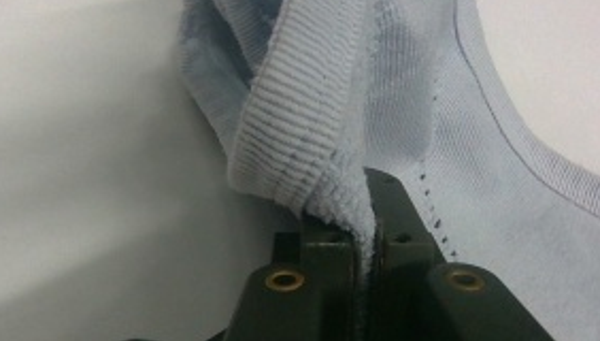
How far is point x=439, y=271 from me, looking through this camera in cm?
about 7.5 cm
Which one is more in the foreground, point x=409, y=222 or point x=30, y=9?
point x=409, y=222
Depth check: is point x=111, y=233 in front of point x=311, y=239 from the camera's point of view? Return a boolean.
false
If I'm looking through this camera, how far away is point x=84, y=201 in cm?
about 12.1 cm
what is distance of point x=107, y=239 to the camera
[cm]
about 11.9 cm
